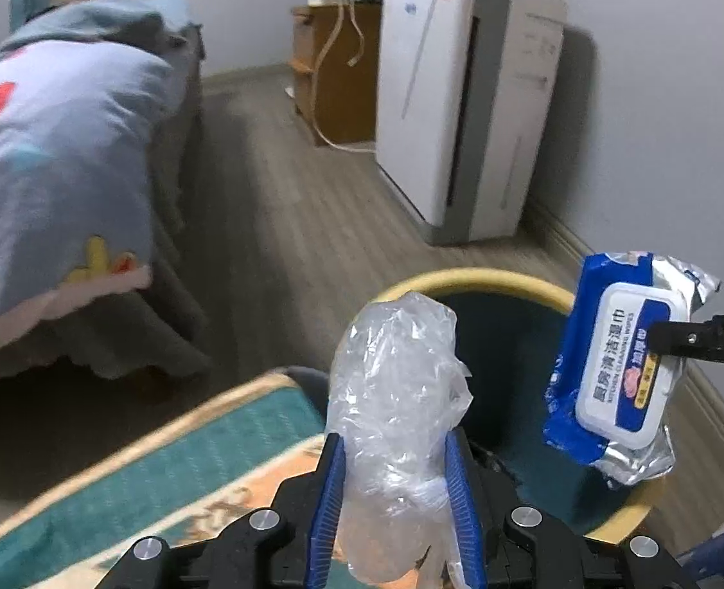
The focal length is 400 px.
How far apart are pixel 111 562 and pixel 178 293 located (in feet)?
1.183

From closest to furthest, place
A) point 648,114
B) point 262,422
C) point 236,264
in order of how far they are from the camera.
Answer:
point 262,422
point 648,114
point 236,264

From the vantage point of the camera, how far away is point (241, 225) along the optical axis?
2.979ft

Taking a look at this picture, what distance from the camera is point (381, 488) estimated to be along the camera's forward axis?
0.372 ft

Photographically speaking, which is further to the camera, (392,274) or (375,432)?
(392,274)

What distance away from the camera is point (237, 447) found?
25.2 cm

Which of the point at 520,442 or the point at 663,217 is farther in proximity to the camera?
the point at 663,217

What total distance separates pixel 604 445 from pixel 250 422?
0.242 m

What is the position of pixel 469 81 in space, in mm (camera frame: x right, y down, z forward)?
(177, -378, 604)

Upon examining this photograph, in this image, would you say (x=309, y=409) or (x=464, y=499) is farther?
(x=309, y=409)

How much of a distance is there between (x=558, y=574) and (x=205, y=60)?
309.2cm

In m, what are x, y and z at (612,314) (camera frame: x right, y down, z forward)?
(0.155, 0.008, 0.211)

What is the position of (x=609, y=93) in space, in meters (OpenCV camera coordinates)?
(0.446, -0.400, 0.569)

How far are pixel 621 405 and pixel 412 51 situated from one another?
0.755 metres

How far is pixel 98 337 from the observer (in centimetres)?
39.5

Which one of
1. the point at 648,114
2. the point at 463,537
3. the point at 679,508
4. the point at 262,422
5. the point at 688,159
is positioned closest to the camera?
the point at 463,537

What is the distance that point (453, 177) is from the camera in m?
0.735

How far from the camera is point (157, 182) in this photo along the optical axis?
1.858 feet

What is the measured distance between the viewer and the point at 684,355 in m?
0.155

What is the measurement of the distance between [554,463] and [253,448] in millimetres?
320

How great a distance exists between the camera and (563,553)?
0.182ft

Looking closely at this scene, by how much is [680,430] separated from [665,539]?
0.209m

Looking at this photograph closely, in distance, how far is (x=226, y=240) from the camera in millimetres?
864
